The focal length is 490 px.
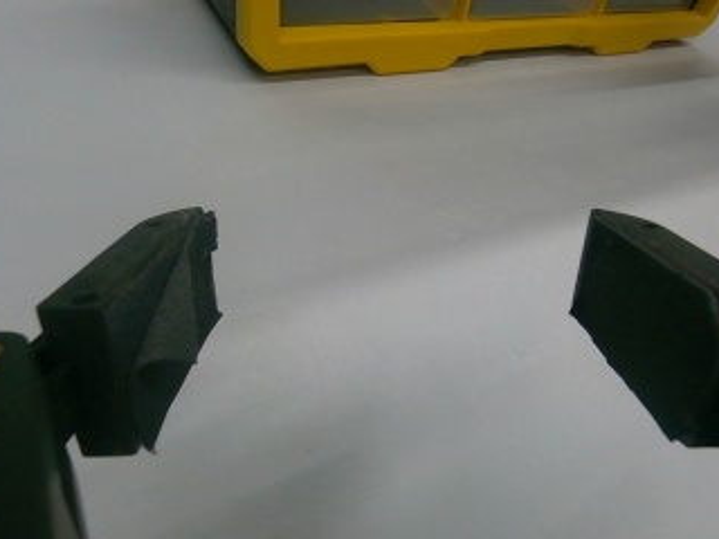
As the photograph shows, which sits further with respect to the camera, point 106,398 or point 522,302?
point 522,302

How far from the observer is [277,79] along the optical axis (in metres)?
0.264

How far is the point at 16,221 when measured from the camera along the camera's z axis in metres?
0.170

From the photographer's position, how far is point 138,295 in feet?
0.244

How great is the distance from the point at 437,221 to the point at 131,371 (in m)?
0.150

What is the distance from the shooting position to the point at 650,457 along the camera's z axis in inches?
5.60

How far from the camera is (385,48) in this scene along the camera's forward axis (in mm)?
272

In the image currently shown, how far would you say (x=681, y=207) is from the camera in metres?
0.237

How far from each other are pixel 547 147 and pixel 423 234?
0.110 metres

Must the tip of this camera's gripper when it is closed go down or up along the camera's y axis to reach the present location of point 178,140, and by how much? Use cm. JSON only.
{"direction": "up", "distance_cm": 5.2}

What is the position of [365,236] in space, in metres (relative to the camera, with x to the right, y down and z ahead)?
(0.002, -0.013, 0.190)

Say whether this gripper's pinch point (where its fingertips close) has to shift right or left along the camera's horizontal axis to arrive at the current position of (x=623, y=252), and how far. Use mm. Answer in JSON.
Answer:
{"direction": "right", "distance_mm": 42}

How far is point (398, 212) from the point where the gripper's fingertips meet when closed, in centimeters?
9.8

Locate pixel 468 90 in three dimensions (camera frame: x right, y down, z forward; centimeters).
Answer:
(6.5, -10.7, 28.9)

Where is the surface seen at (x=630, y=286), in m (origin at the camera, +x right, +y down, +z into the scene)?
(0.050, 0.003, 0.088)

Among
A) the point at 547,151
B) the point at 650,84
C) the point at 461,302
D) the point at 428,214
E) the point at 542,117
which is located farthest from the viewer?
the point at 650,84

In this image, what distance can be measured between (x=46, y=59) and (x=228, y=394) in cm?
21.2

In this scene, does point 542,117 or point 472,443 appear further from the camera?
point 542,117

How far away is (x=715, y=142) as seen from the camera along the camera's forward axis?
29.2cm

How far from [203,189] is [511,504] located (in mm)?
155

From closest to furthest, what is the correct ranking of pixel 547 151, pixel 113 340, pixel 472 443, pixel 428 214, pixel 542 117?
pixel 113 340 → pixel 472 443 → pixel 428 214 → pixel 547 151 → pixel 542 117

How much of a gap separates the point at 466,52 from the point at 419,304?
0.202 m

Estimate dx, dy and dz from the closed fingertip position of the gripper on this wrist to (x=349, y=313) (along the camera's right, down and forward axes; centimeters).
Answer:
(-1.1, 1.9, 5.6)

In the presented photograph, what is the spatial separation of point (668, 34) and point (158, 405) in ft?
1.495

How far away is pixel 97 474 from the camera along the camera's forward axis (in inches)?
4.69

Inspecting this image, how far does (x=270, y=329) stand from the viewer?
15.5 centimetres

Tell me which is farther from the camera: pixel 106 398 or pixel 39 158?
pixel 39 158
